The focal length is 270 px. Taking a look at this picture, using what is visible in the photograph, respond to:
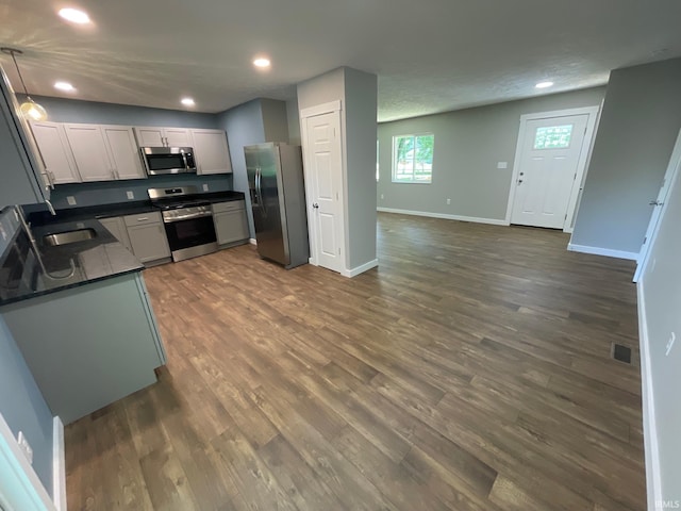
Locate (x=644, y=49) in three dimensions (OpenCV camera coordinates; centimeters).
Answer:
(308, -209, 273)

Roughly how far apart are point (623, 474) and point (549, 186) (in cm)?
535

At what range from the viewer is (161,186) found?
4.72 m

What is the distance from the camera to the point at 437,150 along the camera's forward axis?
21.4 feet

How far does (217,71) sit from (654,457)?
14.4ft

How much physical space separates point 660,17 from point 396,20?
2.03m

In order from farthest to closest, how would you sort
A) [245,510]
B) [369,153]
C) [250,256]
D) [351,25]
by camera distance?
[250,256]
[369,153]
[351,25]
[245,510]

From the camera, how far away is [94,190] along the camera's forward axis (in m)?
4.17

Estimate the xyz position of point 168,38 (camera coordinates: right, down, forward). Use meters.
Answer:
(-1.36, -1.71, 2.13)

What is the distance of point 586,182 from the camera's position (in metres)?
3.88

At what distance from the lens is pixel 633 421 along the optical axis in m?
1.57

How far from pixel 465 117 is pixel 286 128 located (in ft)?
13.1

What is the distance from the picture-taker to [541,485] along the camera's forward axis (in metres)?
1.28

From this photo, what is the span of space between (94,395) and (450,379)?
7.79 feet

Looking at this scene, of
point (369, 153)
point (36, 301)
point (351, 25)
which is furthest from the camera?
point (369, 153)

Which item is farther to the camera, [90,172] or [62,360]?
[90,172]

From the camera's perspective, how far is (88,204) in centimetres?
417

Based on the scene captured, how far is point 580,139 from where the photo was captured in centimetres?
477

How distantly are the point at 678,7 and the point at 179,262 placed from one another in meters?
5.98

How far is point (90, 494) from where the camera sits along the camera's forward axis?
1304 millimetres

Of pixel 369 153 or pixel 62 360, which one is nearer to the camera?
pixel 62 360

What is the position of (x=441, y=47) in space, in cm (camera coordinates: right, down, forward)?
(93, -192, 249)

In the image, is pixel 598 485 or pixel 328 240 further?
pixel 328 240
